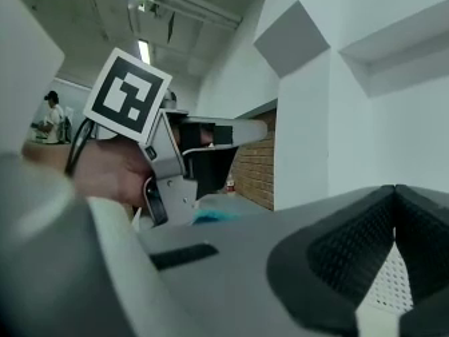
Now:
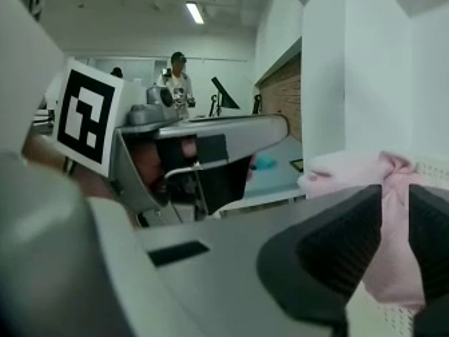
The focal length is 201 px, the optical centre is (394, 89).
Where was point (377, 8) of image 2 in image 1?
[348, 93]
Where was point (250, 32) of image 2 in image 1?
[194, 82]
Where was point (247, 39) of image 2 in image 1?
[190, 89]
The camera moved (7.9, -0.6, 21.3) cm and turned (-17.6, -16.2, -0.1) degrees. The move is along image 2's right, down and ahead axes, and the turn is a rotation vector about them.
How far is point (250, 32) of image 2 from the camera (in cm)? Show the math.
Match in image 1: (194, 82)
Lens distortion: too large to triangulate
Depth ~ 488.3 cm
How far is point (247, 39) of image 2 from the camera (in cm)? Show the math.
Match in image 1: (190, 89)
Lens distortion: too large to triangulate
Depth ~ 483.0 cm
